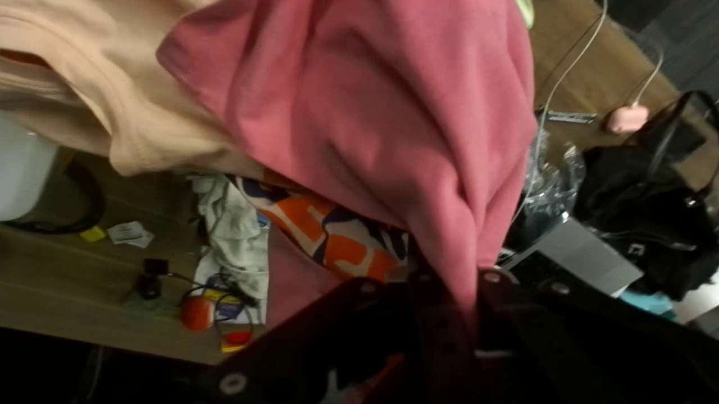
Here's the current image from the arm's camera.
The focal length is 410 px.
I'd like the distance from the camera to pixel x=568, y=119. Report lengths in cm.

approx. 79.0 cm

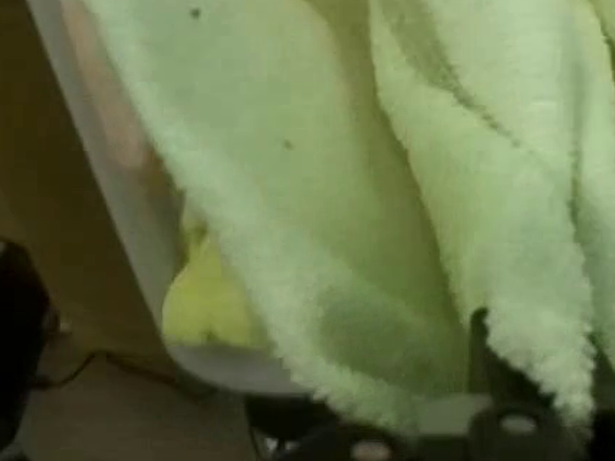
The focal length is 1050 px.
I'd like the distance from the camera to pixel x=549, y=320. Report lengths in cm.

approx. 14.4 cm

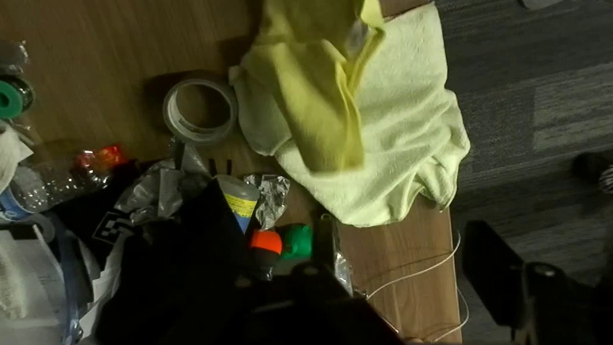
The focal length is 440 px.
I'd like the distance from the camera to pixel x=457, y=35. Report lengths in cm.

approx. 131.7 cm

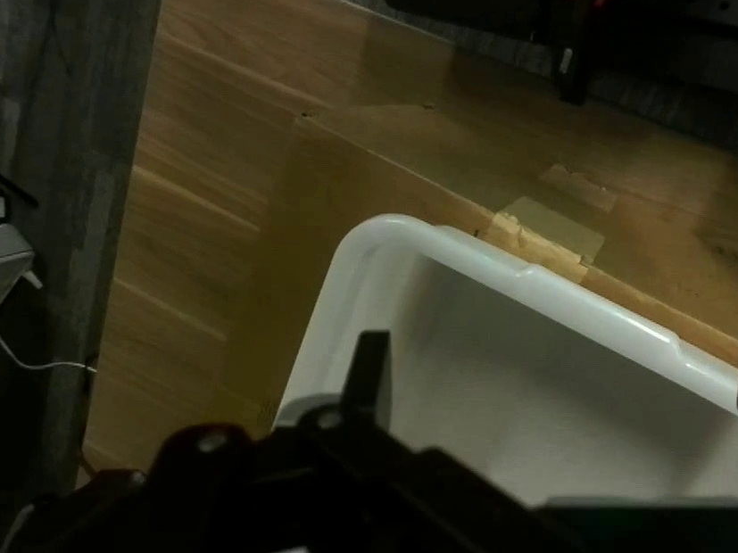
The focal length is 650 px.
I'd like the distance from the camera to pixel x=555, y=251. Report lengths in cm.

approx. 39.2 cm

